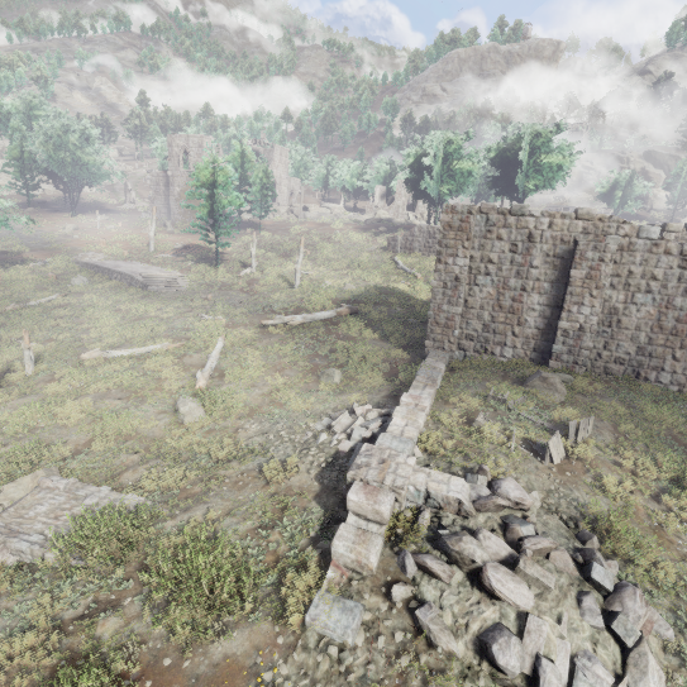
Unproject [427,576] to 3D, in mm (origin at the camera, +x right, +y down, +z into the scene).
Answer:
(1511, 4160, 7229)

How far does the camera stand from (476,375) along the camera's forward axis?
15.4m

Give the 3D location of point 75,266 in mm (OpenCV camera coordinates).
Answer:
(-24105, -7011, 37755)

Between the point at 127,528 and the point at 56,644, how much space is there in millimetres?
2143

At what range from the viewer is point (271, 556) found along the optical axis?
8.17 metres

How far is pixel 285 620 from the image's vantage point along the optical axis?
6.75 m

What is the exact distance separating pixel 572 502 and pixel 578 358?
7761mm

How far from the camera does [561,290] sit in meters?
15.3

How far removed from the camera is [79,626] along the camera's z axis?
693cm

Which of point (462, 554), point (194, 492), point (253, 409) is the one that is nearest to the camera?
point (462, 554)

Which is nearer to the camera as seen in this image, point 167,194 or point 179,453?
point 179,453

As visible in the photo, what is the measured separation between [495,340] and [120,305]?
2288 cm

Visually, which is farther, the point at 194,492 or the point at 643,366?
the point at 643,366

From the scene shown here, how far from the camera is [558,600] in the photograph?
22.0ft

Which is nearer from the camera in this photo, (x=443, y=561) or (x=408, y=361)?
(x=443, y=561)

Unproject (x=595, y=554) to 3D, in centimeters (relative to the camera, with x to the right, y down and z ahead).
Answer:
(480, 401, 751)

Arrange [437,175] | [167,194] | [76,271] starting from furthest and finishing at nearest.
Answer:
[167,194] → [437,175] → [76,271]

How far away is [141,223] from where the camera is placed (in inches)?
2259

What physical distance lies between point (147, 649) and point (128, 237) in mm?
50180

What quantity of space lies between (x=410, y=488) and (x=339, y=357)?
9.92 meters

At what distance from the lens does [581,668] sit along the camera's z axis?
19.8ft

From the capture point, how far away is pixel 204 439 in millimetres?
12617

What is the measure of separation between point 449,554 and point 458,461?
302 centimetres
